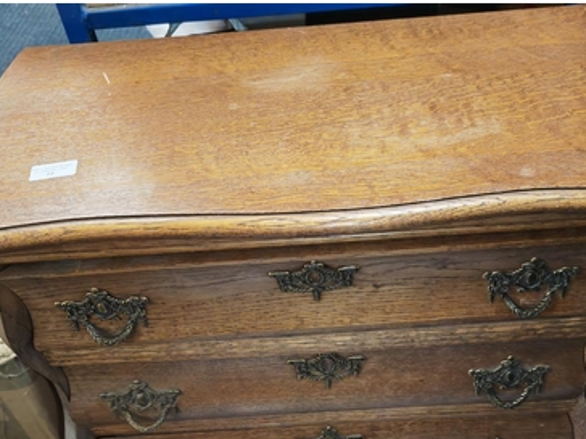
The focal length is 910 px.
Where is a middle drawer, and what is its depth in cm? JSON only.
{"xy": [322, 380], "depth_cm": 110.7}
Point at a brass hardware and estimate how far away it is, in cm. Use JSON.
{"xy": [530, 282], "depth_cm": 99.2}
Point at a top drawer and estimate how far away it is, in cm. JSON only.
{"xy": [306, 293], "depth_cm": 101.0}
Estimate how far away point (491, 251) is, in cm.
97.4
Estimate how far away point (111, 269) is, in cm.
97.6
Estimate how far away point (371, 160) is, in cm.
95.7
